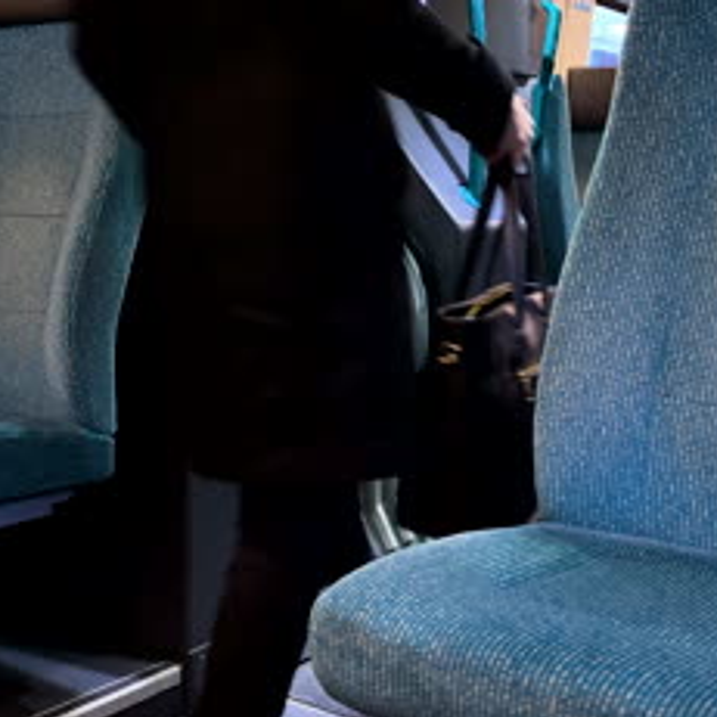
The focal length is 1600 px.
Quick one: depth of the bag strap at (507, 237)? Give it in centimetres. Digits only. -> 193.9
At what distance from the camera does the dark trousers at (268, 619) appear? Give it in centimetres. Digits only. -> 199.4
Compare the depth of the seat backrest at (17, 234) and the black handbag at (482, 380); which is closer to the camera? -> black handbag
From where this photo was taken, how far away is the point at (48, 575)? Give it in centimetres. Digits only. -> 276.1
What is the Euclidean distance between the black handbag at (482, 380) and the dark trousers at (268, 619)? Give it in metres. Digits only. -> 0.419
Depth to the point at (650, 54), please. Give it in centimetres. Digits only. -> 184.3
